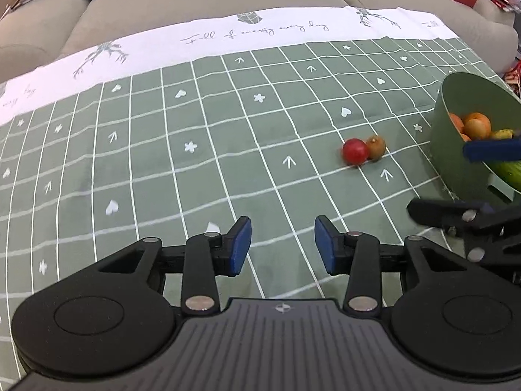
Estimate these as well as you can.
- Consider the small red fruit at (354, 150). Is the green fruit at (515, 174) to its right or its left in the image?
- Right.
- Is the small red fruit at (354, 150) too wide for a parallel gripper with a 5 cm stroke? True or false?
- False.
